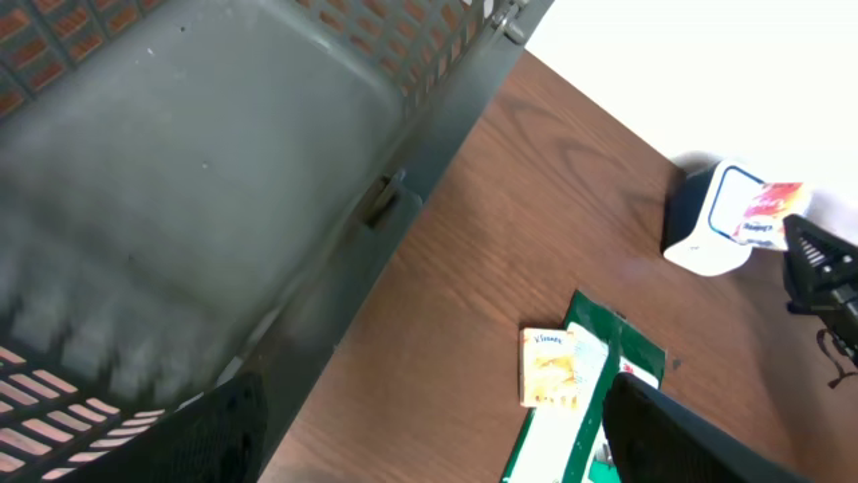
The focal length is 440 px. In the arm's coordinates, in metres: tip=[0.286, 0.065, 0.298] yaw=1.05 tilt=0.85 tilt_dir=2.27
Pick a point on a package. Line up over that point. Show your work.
Package: pixel (561, 451)
Where the gripper would land: (300, 389)
Offset right in the picture ≈ 0.252 m
Offset up in the picture ≈ -0.057 m
Picture right, in the arm's axes = (cos(yaw), sin(yaw)) = (cos(1.05), sin(1.05)) = (0.498, 0.867)
Picture up, in the arm's axes = (-sin(yaw), cos(yaw)) = (-0.867, 0.498)
Move = offset right × picture right + offset up × picture up = 0.252 × (0.498, 0.867) + (-0.057) × (-0.867, 0.498) = (0.175, 0.190) m
Goal = tip + move = (0.286, 0.065) + (0.175, 0.190) = (0.461, 0.255) m
Length of the move = √(0.175² + 0.190²) = 0.258 m
Lined up already (within 0.02 m)? 0.258 ≥ 0.02, so no
